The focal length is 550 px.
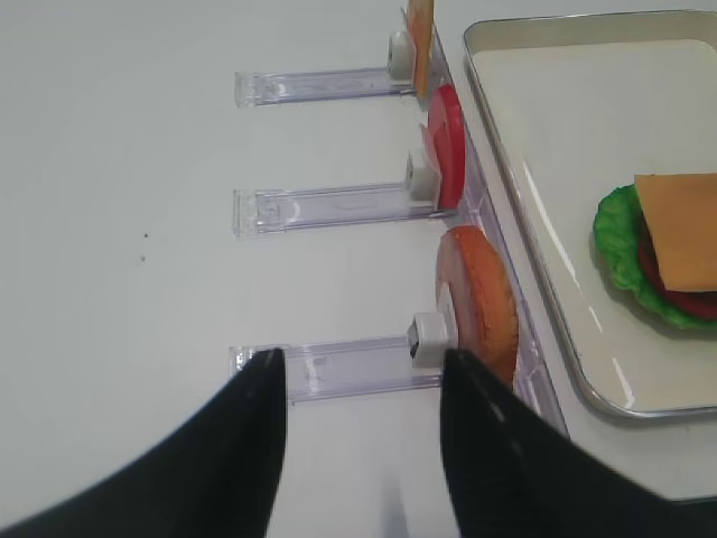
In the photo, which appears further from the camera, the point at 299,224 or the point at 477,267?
the point at 299,224

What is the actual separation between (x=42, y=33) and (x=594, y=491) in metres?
0.668

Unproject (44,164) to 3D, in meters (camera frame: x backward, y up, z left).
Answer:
(-0.469, 0.067, 0.267)

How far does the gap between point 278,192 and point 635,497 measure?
1.289 ft

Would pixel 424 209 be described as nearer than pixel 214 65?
Yes

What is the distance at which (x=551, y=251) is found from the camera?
0.390 m

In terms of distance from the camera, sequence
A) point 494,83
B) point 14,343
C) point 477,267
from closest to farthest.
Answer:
1. point 477,267
2. point 14,343
3. point 494,83

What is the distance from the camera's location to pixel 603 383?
0.327 m

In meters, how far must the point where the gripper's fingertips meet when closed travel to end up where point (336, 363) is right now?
0.234

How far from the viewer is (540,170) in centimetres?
43.8

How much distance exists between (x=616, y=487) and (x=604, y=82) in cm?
49.4

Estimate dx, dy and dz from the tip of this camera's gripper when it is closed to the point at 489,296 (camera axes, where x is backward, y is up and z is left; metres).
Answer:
(-0.136, 0.003, -0.059)

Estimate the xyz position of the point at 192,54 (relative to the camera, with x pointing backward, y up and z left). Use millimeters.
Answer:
(-546, 187, 166)

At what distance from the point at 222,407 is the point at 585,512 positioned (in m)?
0.055

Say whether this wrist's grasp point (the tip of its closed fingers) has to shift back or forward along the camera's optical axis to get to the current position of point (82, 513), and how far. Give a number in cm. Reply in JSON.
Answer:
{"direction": "back", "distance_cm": 6.1}

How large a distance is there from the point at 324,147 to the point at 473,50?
0.179m

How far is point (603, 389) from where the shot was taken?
32.5 cm

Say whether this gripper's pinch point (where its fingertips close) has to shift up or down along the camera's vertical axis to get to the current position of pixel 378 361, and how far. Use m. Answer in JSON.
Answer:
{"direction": "down", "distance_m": 0.047}

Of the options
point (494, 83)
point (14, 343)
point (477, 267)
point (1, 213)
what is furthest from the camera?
point (494, 83)

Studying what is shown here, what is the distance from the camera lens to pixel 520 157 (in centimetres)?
44.8

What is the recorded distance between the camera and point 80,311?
0.385 meters

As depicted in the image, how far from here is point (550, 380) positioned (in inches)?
12.96

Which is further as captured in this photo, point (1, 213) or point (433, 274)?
point (1, 213)

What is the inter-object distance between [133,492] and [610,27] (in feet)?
1.878

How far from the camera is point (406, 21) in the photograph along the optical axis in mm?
491

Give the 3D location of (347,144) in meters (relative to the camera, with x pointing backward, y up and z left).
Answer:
(-0.472, 0.086, 0.010)

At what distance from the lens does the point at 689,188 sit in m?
0.367
